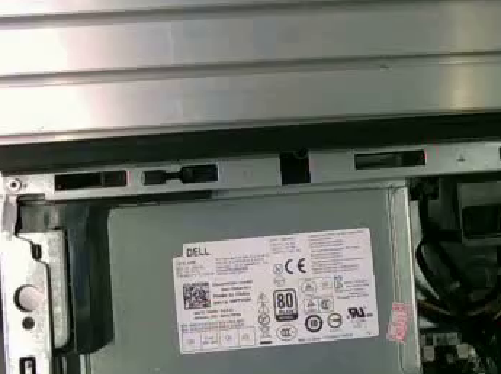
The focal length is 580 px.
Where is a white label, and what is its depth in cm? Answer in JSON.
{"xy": [280, 289], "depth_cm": 22.3}
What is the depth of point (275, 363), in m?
0.223
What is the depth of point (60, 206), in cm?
21.1
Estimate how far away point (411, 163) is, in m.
0.217
